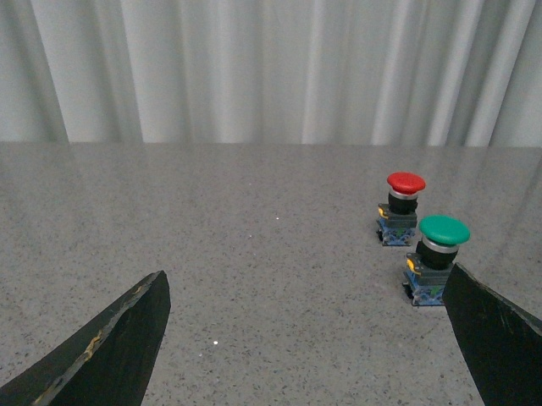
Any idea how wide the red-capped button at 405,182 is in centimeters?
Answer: 3.6
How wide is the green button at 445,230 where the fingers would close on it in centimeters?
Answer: 3.7
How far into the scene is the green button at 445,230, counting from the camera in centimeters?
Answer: 27.0
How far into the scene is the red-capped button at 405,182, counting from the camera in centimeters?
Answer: 34.5
